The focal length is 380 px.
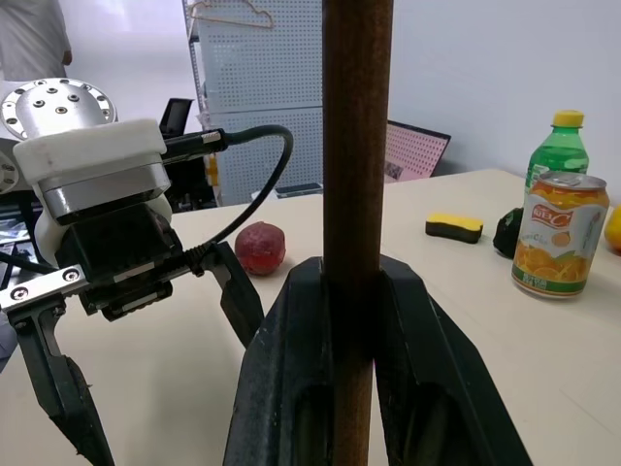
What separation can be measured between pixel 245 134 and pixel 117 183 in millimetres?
76

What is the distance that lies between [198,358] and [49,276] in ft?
0.543

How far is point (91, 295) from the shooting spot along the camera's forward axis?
18.0 centimetres

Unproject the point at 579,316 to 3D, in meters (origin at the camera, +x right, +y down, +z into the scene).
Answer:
(0.246, 0.076, 0.347)

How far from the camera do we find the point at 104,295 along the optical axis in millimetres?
184

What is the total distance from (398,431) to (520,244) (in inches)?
14.60

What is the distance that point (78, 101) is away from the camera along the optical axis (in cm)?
19.8

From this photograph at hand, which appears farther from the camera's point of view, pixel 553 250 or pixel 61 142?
pixel 553 250

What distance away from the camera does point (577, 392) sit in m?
0.268

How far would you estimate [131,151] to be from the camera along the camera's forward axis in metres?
0.140

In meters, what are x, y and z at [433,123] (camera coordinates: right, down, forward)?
(0.323, -0.283, 0.996)

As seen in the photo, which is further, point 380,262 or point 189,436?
point 189,436

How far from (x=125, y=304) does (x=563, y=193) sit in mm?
358

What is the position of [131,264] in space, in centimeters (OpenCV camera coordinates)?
(-7.8, 1.4, 16.7)

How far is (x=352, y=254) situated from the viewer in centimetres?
7.8

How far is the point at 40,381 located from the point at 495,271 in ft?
1.372

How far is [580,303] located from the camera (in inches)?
14.32

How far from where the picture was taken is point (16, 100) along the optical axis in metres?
0.188

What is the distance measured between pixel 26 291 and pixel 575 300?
433 mm

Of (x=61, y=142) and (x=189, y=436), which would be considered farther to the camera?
(x=189, y=436)

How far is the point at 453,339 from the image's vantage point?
66 mm

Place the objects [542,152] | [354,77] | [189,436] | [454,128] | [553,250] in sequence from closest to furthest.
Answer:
1. [354,77]
2. [189,436]
3. [553,250]
4. [542,152]
5. [454,128]

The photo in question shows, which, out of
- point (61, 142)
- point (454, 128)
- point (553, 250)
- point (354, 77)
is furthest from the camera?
point (454, 128)
